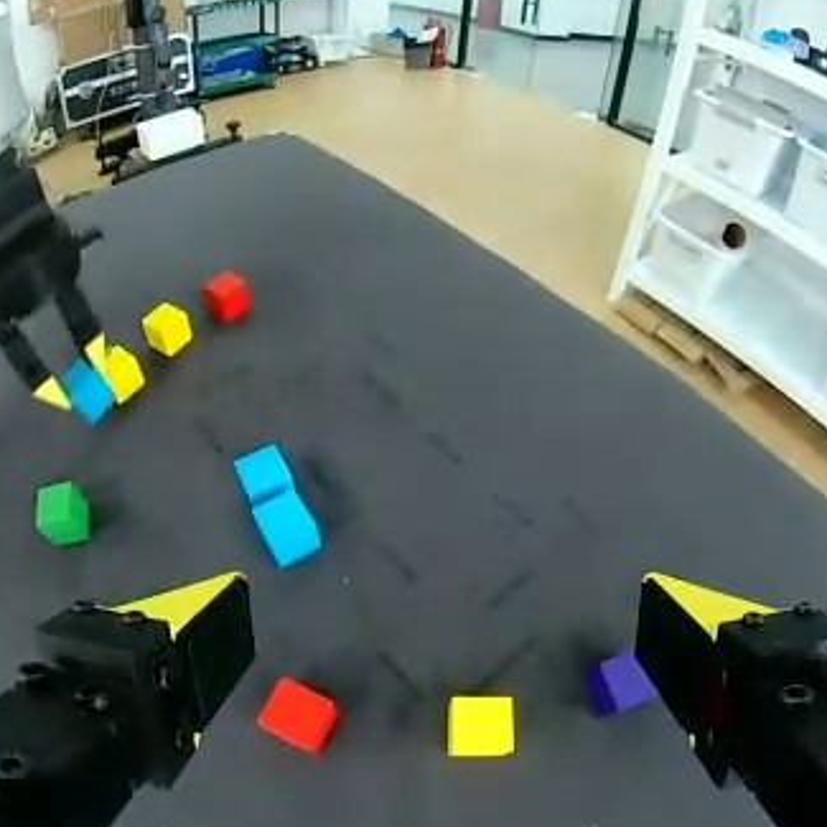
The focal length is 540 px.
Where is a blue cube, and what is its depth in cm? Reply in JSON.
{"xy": [286, 525], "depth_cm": 29.9}
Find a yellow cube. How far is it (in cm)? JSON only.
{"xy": [479, 718], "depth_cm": 23.2}
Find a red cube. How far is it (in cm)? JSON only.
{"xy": [298, 716], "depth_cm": 22.3}
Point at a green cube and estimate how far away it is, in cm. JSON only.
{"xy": [59, 502], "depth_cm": 27.8}
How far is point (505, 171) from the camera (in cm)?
235.6
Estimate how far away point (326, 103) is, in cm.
283.4
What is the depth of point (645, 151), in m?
2.829
